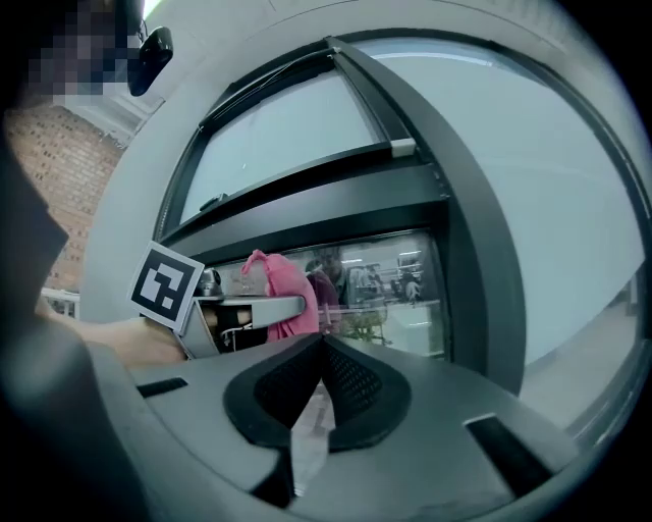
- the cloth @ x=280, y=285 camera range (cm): 20
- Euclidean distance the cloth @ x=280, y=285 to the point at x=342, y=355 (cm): 15
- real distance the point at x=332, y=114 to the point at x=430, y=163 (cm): 38
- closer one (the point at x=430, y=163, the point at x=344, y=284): point at x=430, y=163
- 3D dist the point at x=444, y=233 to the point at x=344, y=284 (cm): 18
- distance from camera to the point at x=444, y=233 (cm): 18
